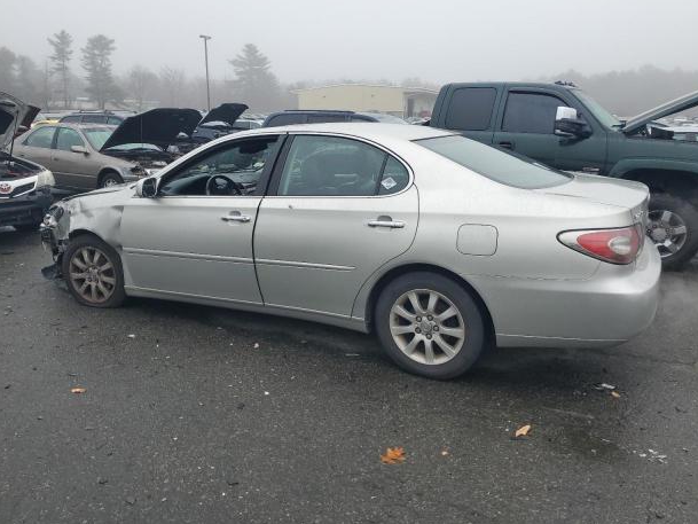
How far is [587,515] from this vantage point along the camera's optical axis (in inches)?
96.0

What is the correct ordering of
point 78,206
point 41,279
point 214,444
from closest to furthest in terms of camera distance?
point 214,444 < point 78,206 < point 41,279

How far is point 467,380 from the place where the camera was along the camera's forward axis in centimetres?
367

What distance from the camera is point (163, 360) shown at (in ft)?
13.1

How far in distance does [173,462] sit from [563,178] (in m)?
3.09

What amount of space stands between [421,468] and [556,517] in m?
0.63

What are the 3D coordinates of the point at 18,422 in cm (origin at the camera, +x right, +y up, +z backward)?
(-180, -87, -319)

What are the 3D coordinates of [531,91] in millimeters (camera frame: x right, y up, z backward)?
(2053, 1925, -6645)

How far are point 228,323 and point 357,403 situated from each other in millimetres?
1659

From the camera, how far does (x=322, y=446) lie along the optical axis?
297cm

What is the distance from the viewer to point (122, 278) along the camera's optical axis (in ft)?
15.7

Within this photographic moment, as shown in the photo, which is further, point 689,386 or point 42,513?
point 689,386

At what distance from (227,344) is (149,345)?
564 millimetres

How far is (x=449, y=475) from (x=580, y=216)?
5.05 ft

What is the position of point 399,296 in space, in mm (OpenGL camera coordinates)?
(312, -213, -3641)

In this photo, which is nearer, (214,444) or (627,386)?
(214,444)

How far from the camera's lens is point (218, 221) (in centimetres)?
417

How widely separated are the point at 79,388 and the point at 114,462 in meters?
0.94

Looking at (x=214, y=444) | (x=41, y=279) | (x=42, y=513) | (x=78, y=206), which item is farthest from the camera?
(x=41, y=279)

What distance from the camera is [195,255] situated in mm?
4283

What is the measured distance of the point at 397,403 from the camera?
3.39 meters

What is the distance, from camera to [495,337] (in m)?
3.48

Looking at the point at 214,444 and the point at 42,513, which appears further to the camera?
the point at 214,444
